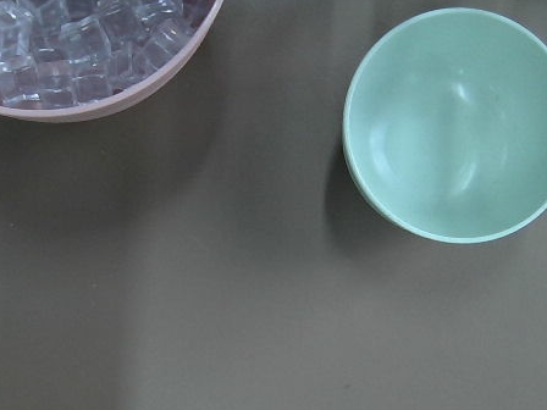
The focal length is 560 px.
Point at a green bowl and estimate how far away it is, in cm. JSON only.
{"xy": [462, 107], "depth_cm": 36.8}
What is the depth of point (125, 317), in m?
0.37
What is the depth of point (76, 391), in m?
0.37
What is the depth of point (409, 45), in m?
0.33
